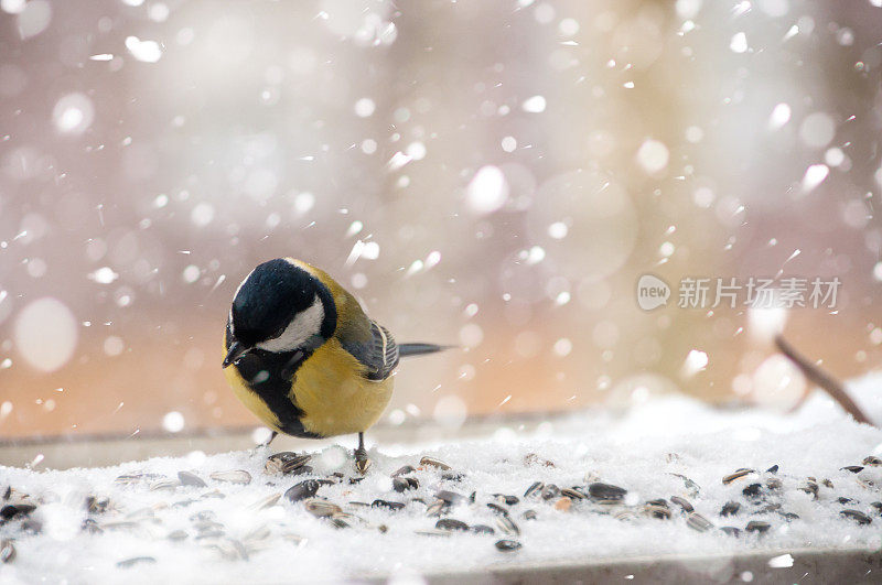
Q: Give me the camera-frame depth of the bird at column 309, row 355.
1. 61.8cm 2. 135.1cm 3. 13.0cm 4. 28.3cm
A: 4
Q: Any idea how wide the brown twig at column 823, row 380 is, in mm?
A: 5mm.
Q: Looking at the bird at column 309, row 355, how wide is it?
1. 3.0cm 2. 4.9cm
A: 2
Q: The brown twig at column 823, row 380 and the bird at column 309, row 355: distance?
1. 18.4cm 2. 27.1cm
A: 1
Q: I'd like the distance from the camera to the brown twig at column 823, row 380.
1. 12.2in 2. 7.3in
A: 1
